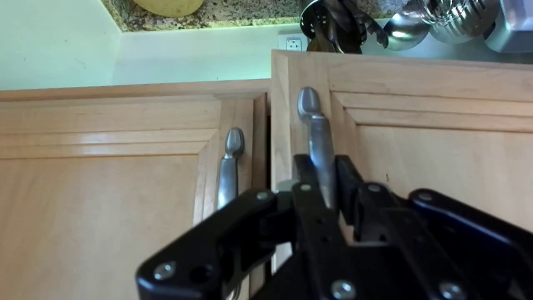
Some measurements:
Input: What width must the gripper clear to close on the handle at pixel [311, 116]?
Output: 13 mm
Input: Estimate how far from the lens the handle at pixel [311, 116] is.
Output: 186 mm
